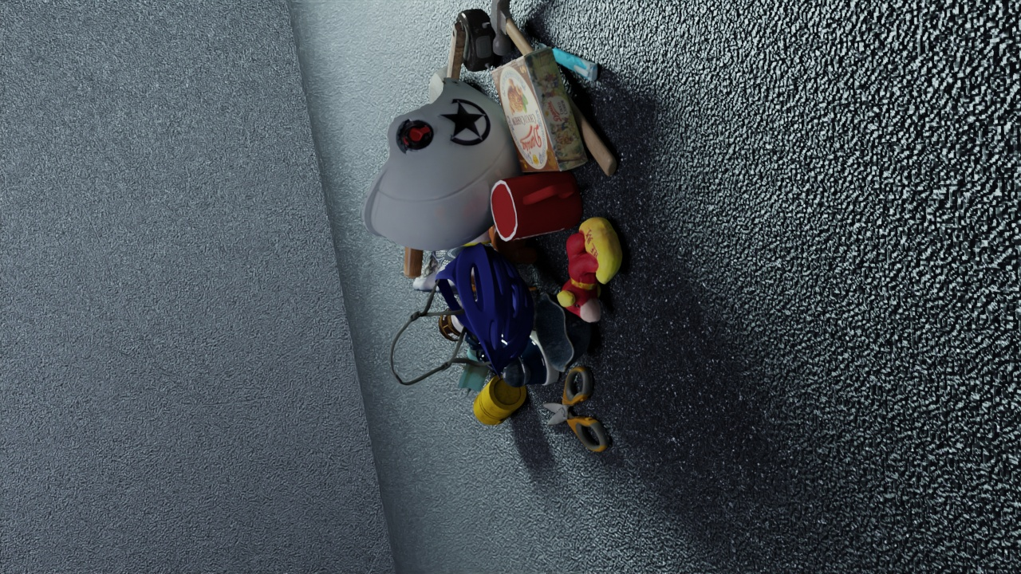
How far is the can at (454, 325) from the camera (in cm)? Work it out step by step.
Edges: (440, 315), (456, 340)
Real size ≈ 6.0 cm
Size in the image = sqrt((456 - 440)^2 + (340 - 315)^2) = 30 px
Focal length ≈ 730 px
Distance from the camera = focal length * real size / size in the image = 730 * 6.0 / 30 = 146.0 cm
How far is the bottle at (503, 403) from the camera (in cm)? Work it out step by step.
Edges: (522, 386), (490, 425)
Real size ≈ 9.4 cm
Size in the image = sqrt((522 - 490)^2 + (425 - 386)^2) = 50 px
Distance from the camera = focal length * real size / size in the image = 730 * 9.4 / 50 = 137.2 cm
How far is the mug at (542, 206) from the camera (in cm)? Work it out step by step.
Edges: (491, 213), (580, 194)
Real size ≈ 12.1 cm
Size in the image = sqrt((580 - 491)^2 + (213 - 194)^2) = 91 px
Distance from the camera = focal length * real size / size in the image = 730 * 12.1 / 91 = 97.1 cm
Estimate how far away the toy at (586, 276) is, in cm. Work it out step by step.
Edges: (607, 219), (572, 313)
Real size ≈ 12.8 cm
Size in the image = sqrt((607 - 572)^2 + (313 - 219)^2) = 100 px
Distance from the camera = focal length * real size / size in the image = 730 * 12.8 / 100 = 93.4 cm
